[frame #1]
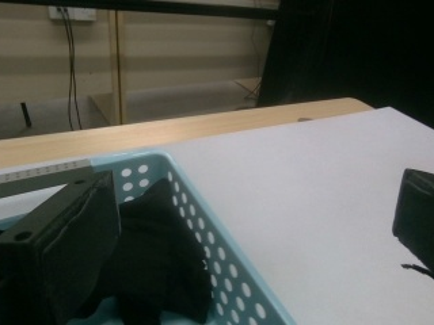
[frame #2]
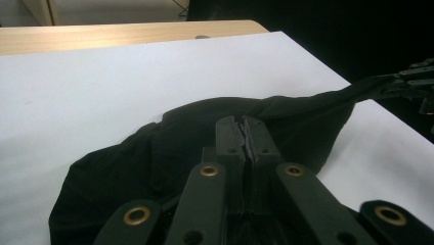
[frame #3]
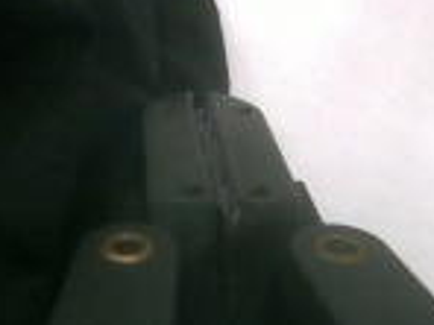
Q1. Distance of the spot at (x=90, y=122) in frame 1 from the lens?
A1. The distance from the camera to the spot at (x=90, y=122) in frame 1 is 165.3 cm.

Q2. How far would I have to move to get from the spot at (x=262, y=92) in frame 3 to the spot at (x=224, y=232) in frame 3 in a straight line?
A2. The distance separating the spot at (x=262, y=92) in frame 3 and the spot at (x=224, y=232) in frame 3 is roughly 6.7 cm.

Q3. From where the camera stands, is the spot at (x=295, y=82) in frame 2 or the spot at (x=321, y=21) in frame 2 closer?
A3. The spot at (x=295, y=82) in frame 2 and the spot at (x=321, y=21) in frame 2 differ in depth, and the closer of them is the spot at (x=295, y=82) in frame 2.

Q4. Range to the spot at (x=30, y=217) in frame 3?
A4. The estimated depth of the spot at (x=30, y=217) in frame 3 from the camera is 9.4 cm.

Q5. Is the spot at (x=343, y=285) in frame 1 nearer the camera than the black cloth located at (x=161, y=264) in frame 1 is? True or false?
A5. False

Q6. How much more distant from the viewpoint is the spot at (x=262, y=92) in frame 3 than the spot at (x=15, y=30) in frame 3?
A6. With the spot at (x=15, y=30) in frame 3 set to zero depth, the spot at (x=262, y=92) in frame 3 sits at 3.8 cm.

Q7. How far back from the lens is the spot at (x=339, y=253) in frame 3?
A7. The spot at (x=339, y=253) in frame 3 appears at a camera distance of 7.3 cm.

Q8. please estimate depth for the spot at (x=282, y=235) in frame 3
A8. The spot at (x=282, y=235) in frame 3 is at a depth of 7.9 cm.

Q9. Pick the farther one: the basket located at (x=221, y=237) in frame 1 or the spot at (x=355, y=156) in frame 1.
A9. Of the basket located at (x=221, y=237) in frame 1 and the spot at (x=355, y=156) in frame 1, the one with the larger depth is the spot at (x=355, y=156) in frame 1.

